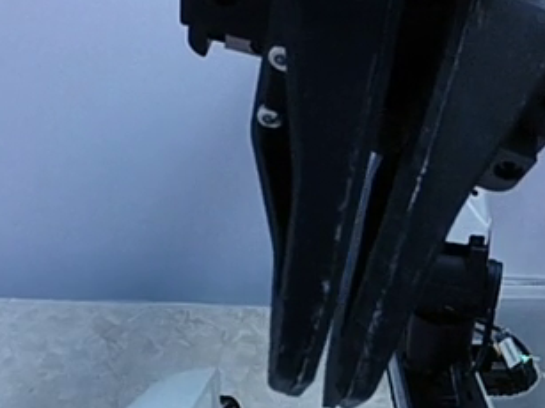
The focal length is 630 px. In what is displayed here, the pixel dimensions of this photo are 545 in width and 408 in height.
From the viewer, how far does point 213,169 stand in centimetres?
74.7

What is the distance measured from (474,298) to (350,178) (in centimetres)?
45.5

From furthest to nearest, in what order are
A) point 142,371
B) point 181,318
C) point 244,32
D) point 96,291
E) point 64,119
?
point 96,291 > point 64,119 > point 181,318 > point 142,371 > point 244,32

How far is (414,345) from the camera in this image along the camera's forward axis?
552 millimetres

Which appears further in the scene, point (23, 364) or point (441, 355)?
point (23, 364)

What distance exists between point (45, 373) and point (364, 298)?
21.42 inches

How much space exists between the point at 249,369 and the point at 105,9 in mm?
435

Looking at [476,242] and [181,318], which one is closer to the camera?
[476,242]

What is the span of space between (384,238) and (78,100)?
687 mm

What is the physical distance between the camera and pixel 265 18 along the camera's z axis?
13.6cm

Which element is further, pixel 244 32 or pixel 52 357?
pixel 52 357

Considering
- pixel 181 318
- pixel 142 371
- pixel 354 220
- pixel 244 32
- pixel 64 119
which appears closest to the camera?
pixel 354 220

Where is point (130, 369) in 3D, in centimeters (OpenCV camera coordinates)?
(-13.8, 15.9, 58.1)

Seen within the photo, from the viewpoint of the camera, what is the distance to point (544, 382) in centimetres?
55.0

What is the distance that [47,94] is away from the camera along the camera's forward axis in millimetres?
724

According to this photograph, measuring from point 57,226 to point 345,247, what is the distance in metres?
0.736

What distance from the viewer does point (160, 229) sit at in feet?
2.534

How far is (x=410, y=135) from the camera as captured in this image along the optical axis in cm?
10.1

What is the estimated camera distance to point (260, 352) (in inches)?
24.17

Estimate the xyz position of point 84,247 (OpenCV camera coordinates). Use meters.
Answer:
(-0.242, 0.053, 0.783)

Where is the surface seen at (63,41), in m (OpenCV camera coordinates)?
(-0.246, -0.197, 0.705)

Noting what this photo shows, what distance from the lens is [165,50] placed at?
0.705 meters

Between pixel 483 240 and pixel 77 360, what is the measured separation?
1.324 ft
